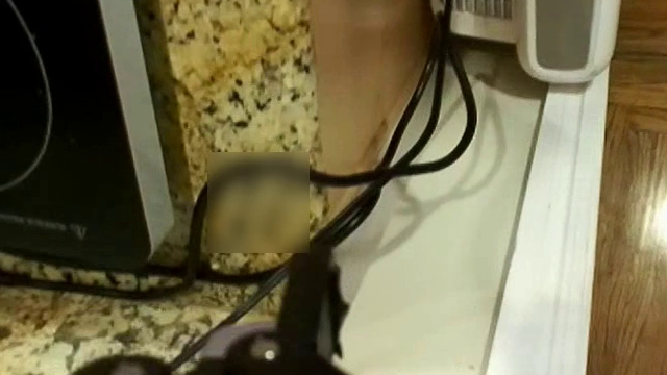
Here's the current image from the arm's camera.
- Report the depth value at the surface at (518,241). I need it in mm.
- about 693 mm
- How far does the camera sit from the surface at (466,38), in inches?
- about 41.9 in
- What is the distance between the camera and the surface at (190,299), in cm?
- about 62.5 cm
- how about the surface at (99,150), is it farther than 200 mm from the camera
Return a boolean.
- true
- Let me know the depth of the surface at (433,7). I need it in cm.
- about 99.8 cm
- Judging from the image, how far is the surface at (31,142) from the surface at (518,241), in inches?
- about 16.4 in
